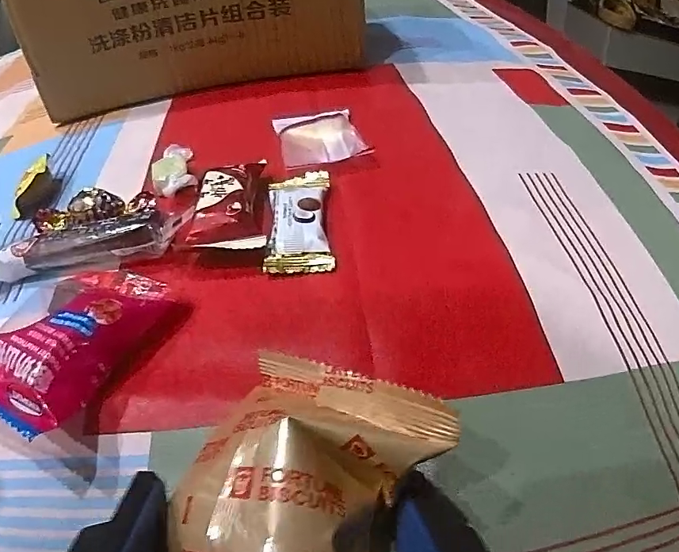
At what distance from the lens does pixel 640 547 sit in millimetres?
103

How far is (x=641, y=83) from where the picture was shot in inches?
79.29

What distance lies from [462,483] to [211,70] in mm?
291

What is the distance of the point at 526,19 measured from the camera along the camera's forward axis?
42.6cm

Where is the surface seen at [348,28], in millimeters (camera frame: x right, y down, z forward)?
(10, -164, 294)

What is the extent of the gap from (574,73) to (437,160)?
197mm

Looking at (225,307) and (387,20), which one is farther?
(387,20)

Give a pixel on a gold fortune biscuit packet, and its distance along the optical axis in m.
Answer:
(287,516), 0.085 m

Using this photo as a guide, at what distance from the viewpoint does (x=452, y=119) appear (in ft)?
0.869

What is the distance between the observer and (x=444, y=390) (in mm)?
144

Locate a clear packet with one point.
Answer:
(321, 136)

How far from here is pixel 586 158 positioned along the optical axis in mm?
238

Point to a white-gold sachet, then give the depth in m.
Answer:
(302,222), 0.188 m

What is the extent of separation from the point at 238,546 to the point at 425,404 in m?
0.050

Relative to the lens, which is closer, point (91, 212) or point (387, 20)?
point (91, 212)

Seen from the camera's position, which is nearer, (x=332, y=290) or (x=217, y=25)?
(x=332, y=290)

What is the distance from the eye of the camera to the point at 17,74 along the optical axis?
475mm

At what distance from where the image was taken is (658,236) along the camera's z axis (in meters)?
0.193

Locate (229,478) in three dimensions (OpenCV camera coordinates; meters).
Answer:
(-0.022, 0.041, 0.092)

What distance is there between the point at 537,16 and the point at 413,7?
258.1 cm
